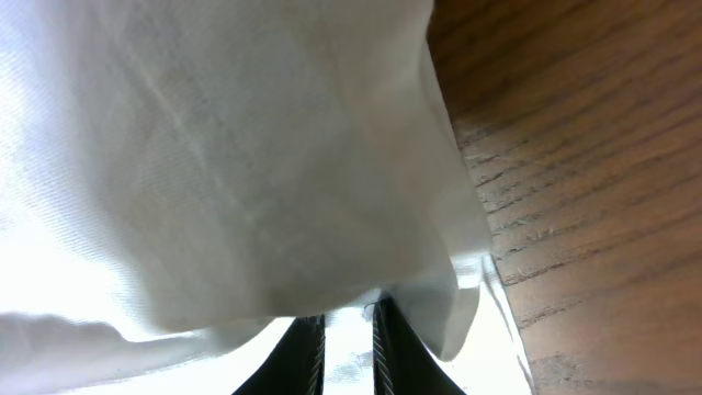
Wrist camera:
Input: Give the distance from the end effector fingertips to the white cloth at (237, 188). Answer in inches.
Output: About 1.9 in
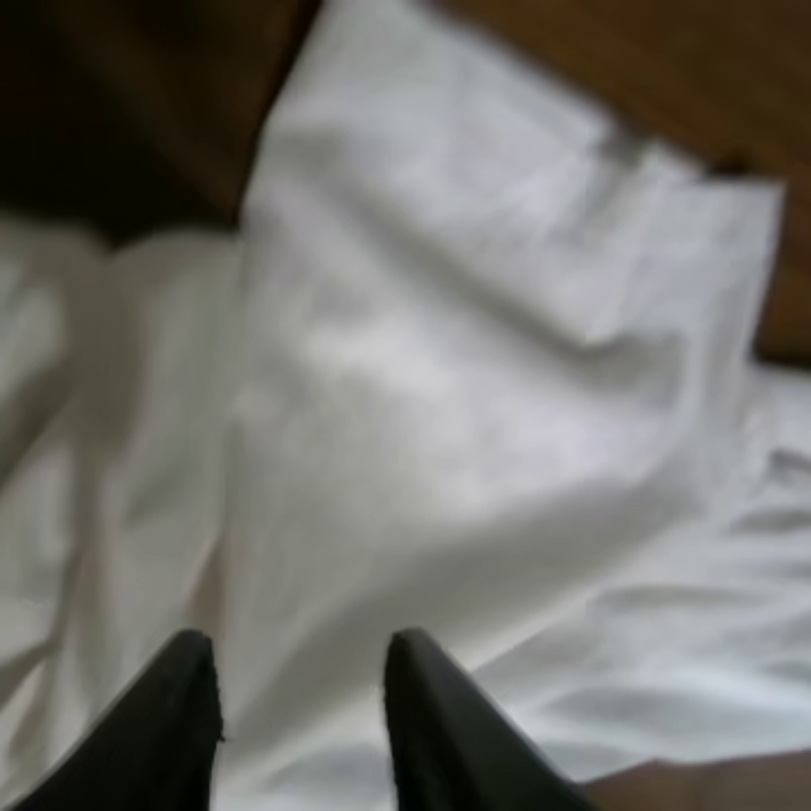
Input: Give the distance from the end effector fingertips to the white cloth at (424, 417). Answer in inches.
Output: About 4.4 in
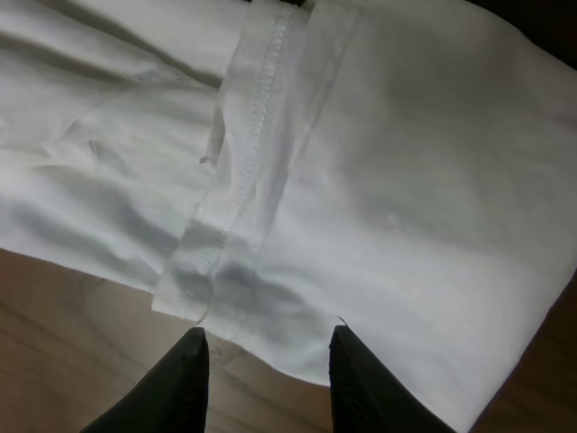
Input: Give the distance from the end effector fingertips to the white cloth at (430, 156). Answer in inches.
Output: About 5.9 in
